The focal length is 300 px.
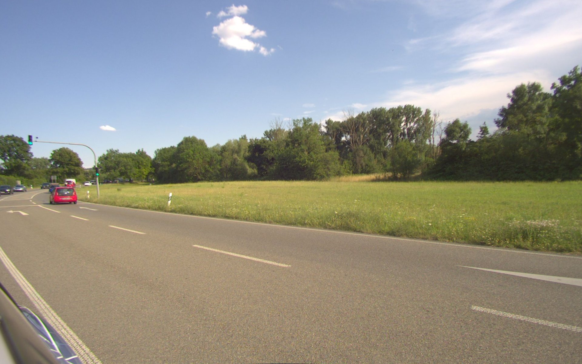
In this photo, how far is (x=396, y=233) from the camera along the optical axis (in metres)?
8.11

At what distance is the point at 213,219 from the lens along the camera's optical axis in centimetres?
1304

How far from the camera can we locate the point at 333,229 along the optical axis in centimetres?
945

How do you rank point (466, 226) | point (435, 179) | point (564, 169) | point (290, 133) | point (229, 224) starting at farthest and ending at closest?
point (290, 133) > point (435, 179) > point (564, 169) > point (229, 224) > point (466, 226)

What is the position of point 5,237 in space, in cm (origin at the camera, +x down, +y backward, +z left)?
(169, -934, 869)

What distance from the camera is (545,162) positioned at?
3215 centimetres

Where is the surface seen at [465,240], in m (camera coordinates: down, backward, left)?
(1.39, -7.25, -4.28)

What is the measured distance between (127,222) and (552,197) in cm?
1948

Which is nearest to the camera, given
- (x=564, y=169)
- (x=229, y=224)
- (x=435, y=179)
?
(x=229, y=224)

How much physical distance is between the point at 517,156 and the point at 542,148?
2.35 metres

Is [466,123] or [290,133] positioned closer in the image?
[466,123]

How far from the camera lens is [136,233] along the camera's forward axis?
9481 mm

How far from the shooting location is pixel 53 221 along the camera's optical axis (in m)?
13.3

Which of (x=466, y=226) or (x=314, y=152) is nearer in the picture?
(x=466, y=226)

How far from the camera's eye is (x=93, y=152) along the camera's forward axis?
3022 centimetres

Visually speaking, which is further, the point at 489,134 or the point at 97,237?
the point at 489,134

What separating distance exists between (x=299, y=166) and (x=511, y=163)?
35.5m

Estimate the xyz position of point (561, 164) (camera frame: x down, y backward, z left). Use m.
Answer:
(-1.67, -31.11, -28.29)

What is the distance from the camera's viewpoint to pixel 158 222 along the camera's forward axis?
1234 cm

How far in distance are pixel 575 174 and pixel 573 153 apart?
5.44 m

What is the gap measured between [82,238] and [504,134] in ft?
152

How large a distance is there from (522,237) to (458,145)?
36.2 meters

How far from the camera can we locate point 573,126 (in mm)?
32196
